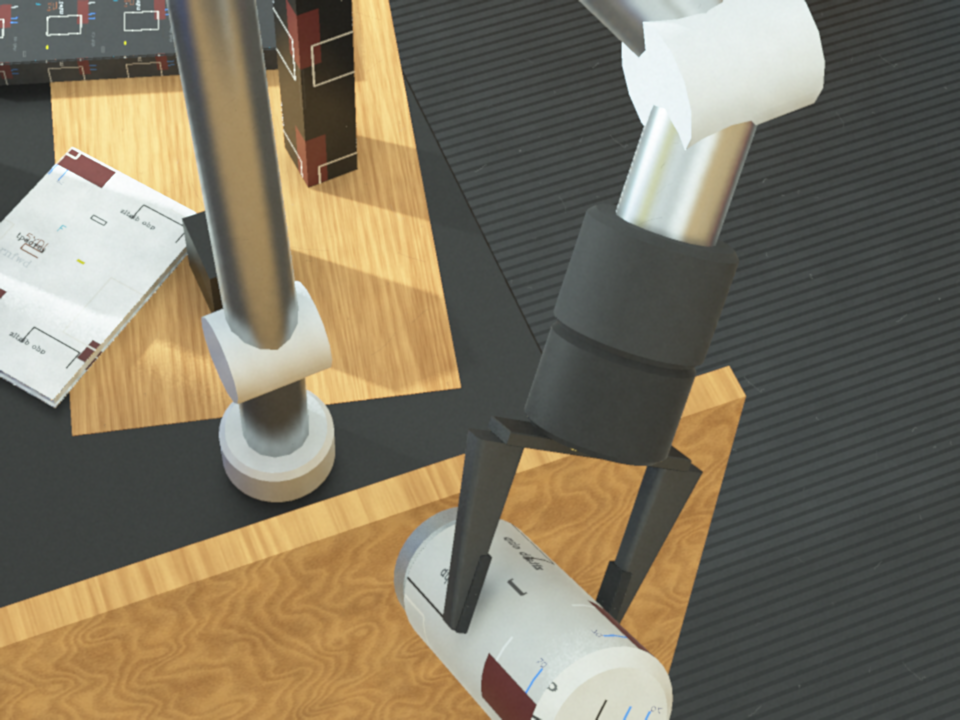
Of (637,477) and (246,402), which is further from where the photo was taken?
(246,402)

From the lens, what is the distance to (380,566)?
1015mm

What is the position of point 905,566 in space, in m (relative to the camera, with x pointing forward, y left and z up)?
(1.987, -0.433, -0.210)

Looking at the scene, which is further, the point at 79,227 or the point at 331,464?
the point at 79,227

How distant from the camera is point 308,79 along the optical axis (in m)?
1.30

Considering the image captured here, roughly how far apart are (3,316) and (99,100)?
0.670 feet

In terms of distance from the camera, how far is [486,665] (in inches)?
31.61

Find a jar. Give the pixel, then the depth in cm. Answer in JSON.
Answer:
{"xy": [528, 634], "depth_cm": 79.2}

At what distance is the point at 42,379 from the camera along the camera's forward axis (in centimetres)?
129.3

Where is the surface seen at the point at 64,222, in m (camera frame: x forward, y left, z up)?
(1.363, 0.290, 0.096)

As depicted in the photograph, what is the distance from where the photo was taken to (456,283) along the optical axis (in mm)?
1359

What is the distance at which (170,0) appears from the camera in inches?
36.95

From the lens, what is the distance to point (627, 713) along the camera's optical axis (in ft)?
2.56

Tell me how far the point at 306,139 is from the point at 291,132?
0.03m

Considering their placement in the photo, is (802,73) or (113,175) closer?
(802,73)

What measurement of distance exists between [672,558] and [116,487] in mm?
367

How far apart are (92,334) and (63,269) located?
0.06 metres

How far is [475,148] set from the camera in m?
2.26
